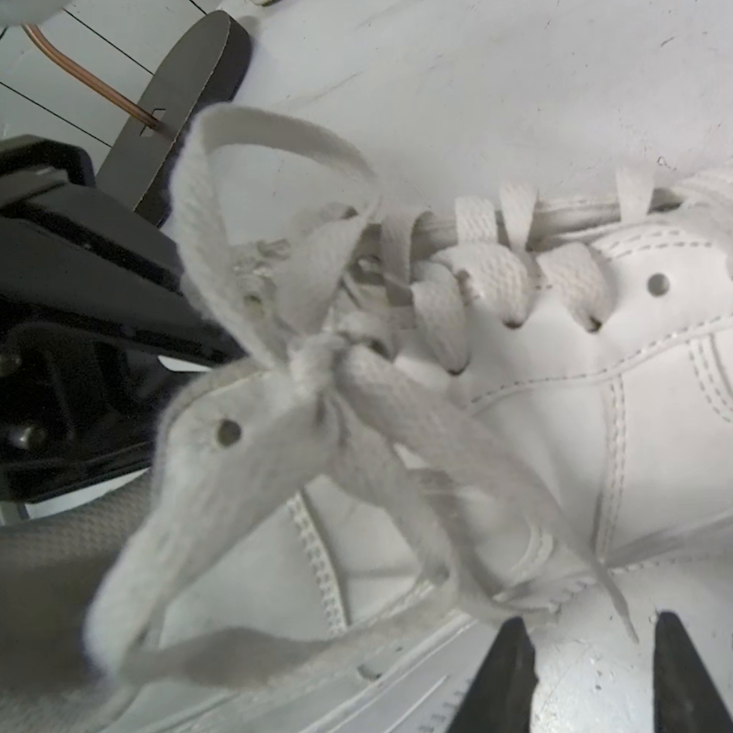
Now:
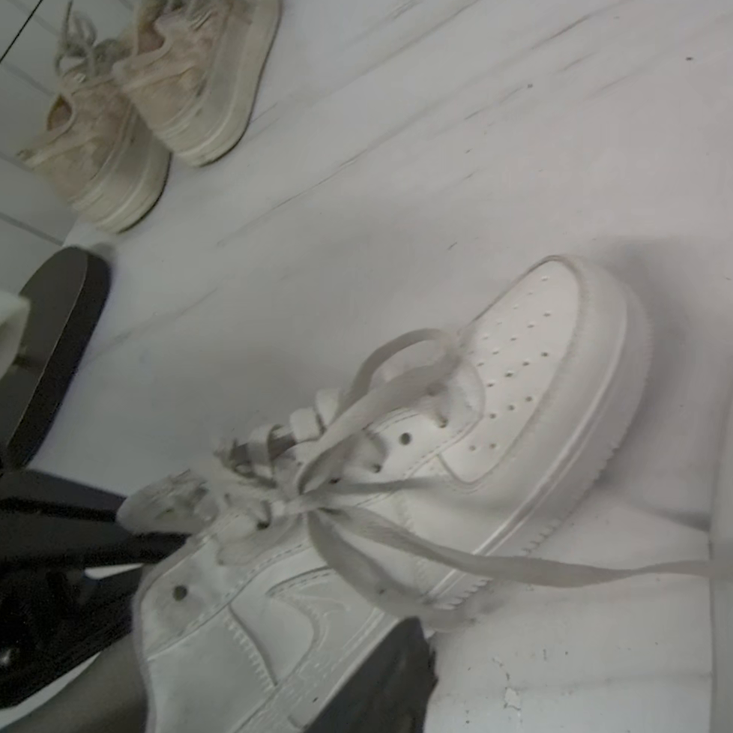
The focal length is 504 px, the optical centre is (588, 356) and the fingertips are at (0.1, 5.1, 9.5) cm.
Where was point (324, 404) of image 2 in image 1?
[511, 199]
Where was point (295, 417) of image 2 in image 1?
[463, 204]
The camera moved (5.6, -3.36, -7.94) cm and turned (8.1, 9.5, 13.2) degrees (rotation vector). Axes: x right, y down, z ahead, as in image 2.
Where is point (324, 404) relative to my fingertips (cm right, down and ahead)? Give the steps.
In image 1: (511, 199)
Lens distortion: small, but non-square pixels can throw off triangulation
Depth by eye ≈ 19.7 cm
Right of the camera ≈ -10.3 cm
Down from the camera ≈ 1.7 cm
From the fingertips = (right, down, depth) − fingertips = (-10.3, 1.7, 19.7) − (0.1, 5.1, 9.5) = (-10.4, -3.4, 10.2) cm
Would closing now pinch that exact spot? no
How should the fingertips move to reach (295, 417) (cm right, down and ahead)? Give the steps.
In image 1: (463, 204)
Lens distortion: small, but non-square pixels can throw off triangulation
Depth by eye ≈ 19.2 cm
Right of the camera = (x − centre x) × depth ÷ focal length = (295 − 588) × 19.2 ÷ 504 = -11.2 cm
Down from the camera = (y − centre y) × depth ÷ focal length = (417 − 356) × 19.2 ÷ 504 = 2.3 cm
From the fingertips = (right, down, depth) − fingertips = (-11.2, 2.3, 19.2) − (0.1, 5.1, 9.5) = (-11.3, -2.8, 9.7) cm
Would closing now pinch that exact spot? no
